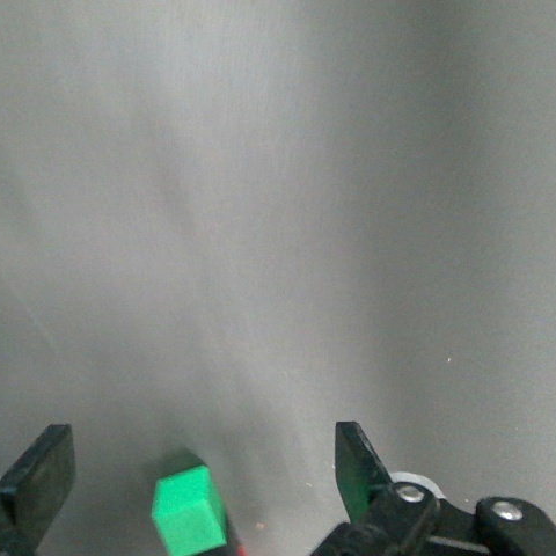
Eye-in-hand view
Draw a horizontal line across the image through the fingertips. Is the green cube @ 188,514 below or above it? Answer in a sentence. In the image, the green cube @ 188,514 is below the fingertips.
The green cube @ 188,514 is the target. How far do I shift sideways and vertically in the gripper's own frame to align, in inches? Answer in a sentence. The in-plane displacement from the gripper axis to the green cube @ 188,514 amounts to 0.7 in to the left and 3.7 in down.
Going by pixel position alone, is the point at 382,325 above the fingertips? Yes.
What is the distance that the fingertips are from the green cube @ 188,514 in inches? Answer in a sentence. Distance from the claw tips to the green cube @ 188,514 is estimated at 5.7 in.
